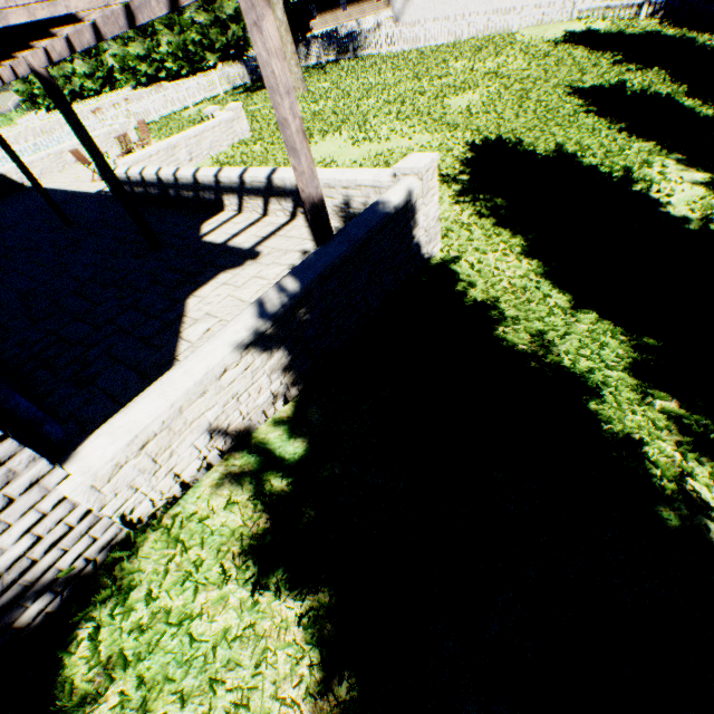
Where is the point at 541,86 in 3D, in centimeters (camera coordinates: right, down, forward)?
(577, -846, 1116)

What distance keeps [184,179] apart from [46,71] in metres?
2.82

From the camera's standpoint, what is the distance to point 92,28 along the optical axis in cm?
394

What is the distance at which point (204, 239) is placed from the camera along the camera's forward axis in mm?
6965

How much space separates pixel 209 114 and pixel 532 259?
13.4 metres

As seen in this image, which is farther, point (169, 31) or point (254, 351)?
point (169, 31)

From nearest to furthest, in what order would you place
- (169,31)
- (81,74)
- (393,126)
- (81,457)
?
1. (81,457)
2. (393,126)
3. (169,31)
4. (81,74)

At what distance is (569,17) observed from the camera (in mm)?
15969

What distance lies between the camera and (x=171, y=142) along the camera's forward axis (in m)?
11.1

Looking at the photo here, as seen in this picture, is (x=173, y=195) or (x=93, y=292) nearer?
(x=93, y=292)

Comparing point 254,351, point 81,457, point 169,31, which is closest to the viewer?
point 81,457

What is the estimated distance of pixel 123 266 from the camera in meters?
6.90

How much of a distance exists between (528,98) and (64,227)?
45.0 feet

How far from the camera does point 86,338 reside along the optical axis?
17.2ft

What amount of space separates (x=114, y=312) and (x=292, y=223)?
10.9 ft

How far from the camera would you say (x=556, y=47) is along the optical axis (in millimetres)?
13383

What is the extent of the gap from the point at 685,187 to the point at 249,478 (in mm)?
9363

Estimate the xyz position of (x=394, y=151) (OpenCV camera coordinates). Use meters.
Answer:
(0.99, -5.47, 9.48)

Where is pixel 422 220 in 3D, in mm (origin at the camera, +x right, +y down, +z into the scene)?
(916, -1919, 5012)

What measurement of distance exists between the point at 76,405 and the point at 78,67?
2331 inches

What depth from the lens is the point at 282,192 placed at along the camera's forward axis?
6391 mm

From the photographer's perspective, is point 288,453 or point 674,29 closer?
point 288,453

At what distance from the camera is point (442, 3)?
19.8 meters
